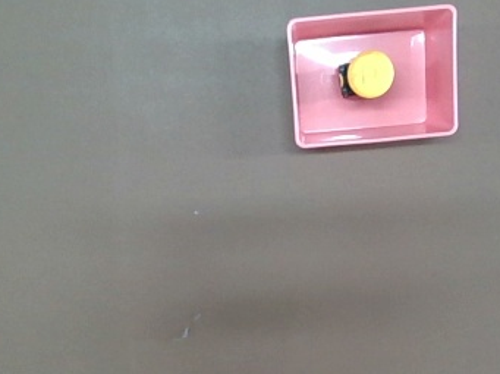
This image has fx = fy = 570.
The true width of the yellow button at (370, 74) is 4 centimeters.
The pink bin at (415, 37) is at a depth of 54 centimeters.
